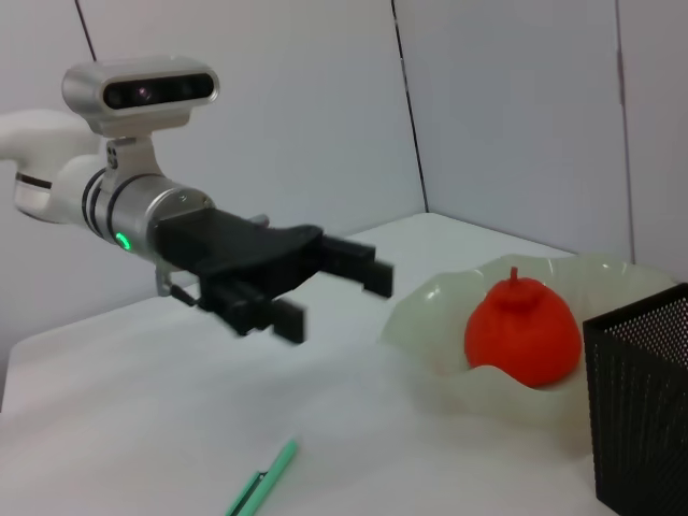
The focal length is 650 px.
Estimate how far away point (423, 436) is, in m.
0.458
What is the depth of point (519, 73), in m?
0.714
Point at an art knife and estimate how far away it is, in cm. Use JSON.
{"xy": [263, 485], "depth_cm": 42.9}
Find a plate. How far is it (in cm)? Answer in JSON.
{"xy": [430, 324], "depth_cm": 55.2}
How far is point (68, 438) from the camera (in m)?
0.554
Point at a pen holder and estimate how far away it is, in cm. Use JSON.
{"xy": [640, 398], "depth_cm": 30.9}
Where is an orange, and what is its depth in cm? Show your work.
Position in the image: (522, 333)
Edge pixels: (478, 307), (575, 368)
Apparent size = √((575 - 478)² + (368 - 307)²) = 115 px
Physical size ≈ 8.3 cm
Depth = focal length × physical size / apparent size = 650 × 8.3 / 115 = 46.9 cm
